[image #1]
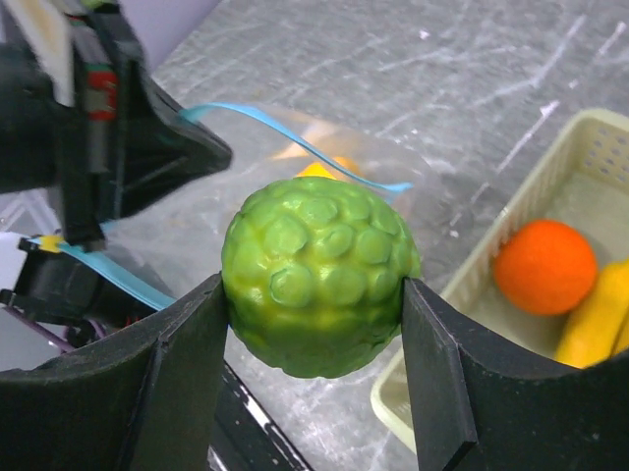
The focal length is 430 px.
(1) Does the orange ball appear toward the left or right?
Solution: right
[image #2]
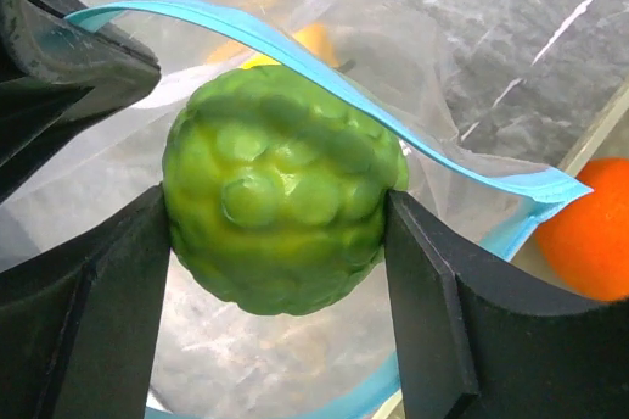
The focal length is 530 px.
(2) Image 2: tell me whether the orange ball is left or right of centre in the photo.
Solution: right
